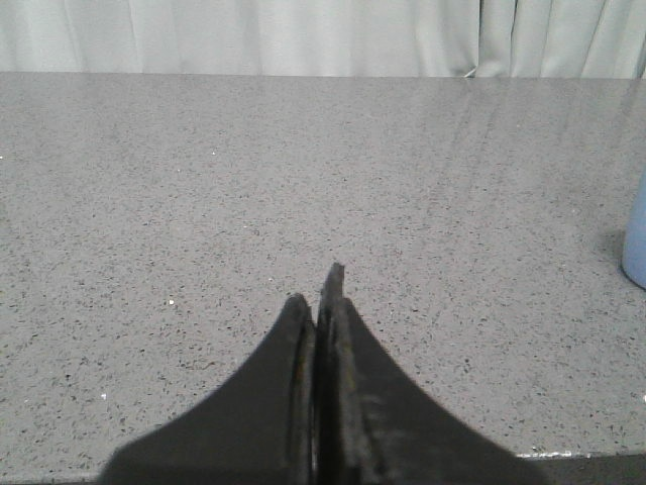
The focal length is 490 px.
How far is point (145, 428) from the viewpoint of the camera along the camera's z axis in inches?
10.61

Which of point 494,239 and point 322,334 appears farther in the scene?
point 494,239

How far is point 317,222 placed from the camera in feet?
1.440

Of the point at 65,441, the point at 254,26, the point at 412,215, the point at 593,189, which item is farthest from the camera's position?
the point at 254,26

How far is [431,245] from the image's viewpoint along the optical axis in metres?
0.416

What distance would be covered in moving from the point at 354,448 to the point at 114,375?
27.4 centimetres

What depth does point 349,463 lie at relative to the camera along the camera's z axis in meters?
0.063

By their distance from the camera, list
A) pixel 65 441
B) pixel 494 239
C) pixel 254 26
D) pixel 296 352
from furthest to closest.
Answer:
pixel 254 26 → pixel 494 239 → pixel 65 441 → pixel 296 352

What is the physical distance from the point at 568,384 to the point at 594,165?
0.332 meters

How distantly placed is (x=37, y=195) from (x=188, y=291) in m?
0.211

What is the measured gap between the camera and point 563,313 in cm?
35.2

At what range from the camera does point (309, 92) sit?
723 mm

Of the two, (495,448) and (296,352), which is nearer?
(495,448)

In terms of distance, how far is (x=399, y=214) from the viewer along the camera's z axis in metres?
0.454

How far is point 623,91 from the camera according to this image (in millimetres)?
765

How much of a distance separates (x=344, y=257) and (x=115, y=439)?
0.204m

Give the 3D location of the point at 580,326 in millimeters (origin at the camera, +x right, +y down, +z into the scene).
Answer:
(176, 73, 342)

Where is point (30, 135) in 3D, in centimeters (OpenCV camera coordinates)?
(-33.4, -9.6, 57.0)

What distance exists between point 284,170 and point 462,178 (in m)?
0.187

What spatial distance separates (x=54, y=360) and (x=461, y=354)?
254mm

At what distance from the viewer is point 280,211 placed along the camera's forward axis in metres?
0.453

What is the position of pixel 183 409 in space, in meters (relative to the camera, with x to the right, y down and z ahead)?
(-0.079, 0.106, 0.279)

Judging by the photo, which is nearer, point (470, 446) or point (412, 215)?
point (470, 446)
